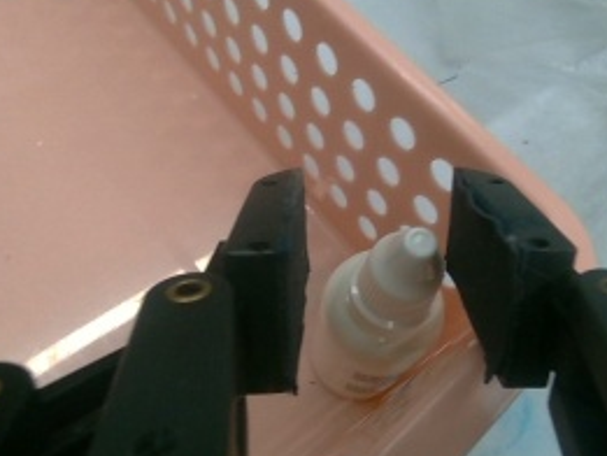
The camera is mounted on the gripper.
Q: Please report the distance between the lens and the point at (440,29). Answer in cm.
A: 23.7 centimetres
Q: Is the small white dropper bottle less than 6 centimetres away from where the picture was taken? (Use missing if it's out of view.)
A: No
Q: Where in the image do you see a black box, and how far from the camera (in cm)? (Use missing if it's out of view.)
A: missing
Q: What's the distance between the point at (177,245) and the point at (229,131)? Answer in cm.
A: 5.2 centimetres
